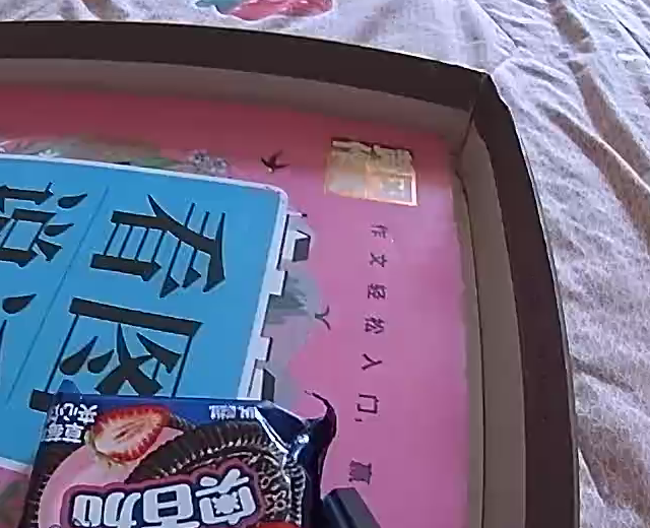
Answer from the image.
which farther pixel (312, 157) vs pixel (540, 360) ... Pixel (312, 157)
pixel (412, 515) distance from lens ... 13.7 cm
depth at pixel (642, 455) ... 16.0 cm
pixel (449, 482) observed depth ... 14.4 cm
